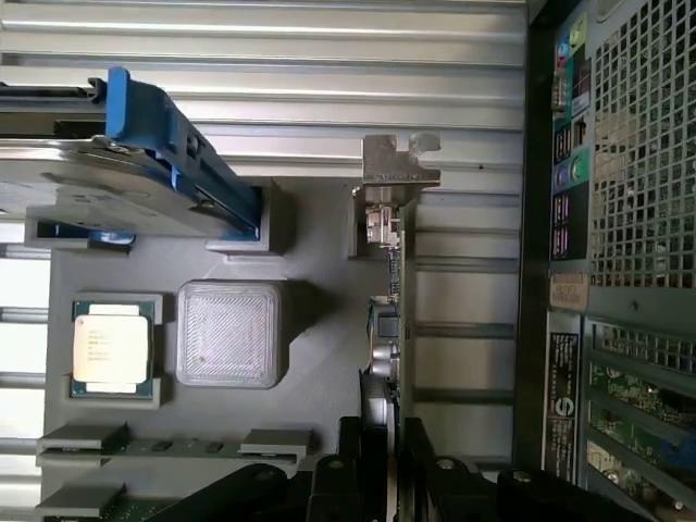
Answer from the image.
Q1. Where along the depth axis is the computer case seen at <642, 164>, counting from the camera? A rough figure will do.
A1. 7 inches.

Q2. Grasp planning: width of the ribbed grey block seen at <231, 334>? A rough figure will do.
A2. 1 inch.

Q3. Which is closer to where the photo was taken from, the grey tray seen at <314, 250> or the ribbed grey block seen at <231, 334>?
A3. The ribbed grey block.

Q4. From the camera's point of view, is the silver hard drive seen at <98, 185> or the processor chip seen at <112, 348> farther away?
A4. The processor chip.

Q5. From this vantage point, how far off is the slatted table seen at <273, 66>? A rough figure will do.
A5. 10 inches.

